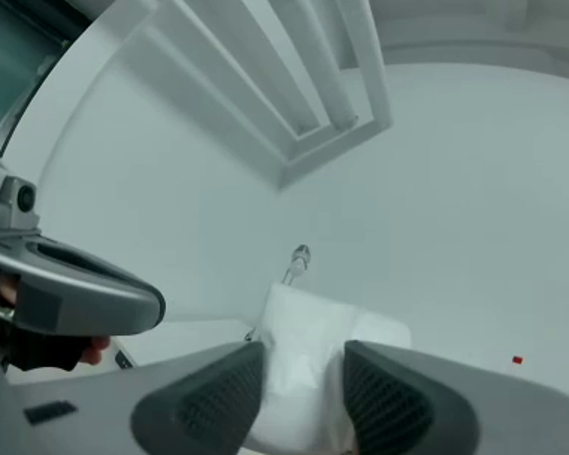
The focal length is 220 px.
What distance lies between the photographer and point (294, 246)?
1.04 metres

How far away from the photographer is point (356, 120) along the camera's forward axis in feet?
3.52

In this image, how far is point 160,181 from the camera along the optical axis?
0.70 metres

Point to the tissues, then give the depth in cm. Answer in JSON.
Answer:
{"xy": [302, 336], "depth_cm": 11.3}

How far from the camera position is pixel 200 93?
2.504 feet

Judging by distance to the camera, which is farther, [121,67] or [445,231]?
[445,231]

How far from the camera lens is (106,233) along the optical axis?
582mm

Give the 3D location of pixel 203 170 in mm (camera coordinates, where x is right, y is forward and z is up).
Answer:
(-309, 830, 216)

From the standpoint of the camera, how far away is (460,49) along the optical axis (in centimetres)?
100.3

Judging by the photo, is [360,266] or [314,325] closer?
[314,325]

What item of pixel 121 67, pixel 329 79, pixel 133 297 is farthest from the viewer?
pixel 329 79

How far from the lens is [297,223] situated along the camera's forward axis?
1076mm

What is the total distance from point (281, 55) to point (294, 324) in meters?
1.10

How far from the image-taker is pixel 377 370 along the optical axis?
79 mm

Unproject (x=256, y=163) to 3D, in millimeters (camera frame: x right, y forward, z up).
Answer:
(-135, 1038, 302)

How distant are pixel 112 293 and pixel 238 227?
2.986 feet

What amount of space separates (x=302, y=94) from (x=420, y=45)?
1.06 metres

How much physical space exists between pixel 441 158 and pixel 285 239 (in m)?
0.79
